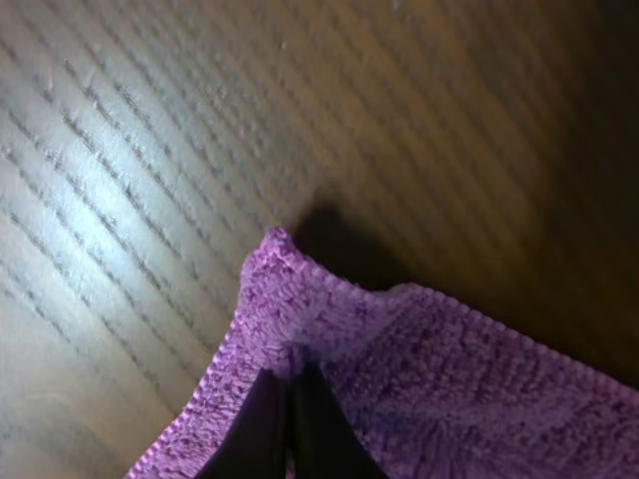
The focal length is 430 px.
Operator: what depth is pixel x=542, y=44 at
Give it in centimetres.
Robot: 8.0
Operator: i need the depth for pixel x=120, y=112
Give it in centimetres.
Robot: 8.2
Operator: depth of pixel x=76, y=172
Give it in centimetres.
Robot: 8.5
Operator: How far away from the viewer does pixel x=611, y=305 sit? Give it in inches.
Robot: 3.7
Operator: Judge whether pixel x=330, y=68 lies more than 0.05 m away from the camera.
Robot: yes
